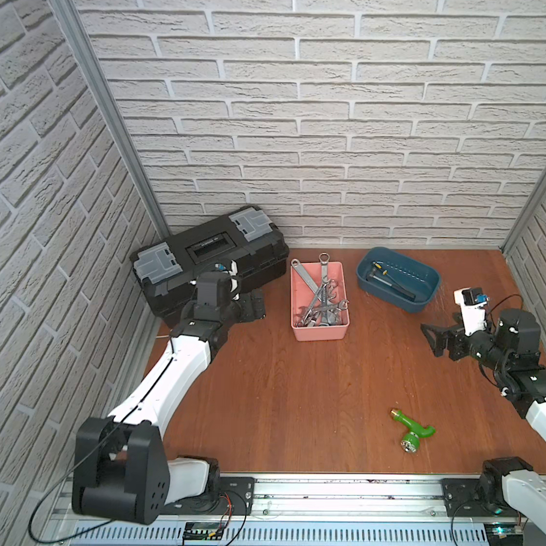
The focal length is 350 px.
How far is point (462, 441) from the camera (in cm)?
83.4
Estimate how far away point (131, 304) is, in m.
1.02
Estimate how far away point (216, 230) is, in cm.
102.7
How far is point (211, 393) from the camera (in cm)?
90.1
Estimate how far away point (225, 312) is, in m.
0.71
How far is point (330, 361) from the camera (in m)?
0.97
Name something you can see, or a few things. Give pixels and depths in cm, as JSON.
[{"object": "black yellow screwdriver", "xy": [376, 263], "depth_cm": 115.7}]
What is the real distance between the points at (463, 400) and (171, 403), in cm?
70.5
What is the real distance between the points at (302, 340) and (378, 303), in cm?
26.3
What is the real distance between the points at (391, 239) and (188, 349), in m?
0.87
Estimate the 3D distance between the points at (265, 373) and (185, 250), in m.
0.40
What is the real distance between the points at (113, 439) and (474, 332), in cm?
63.0
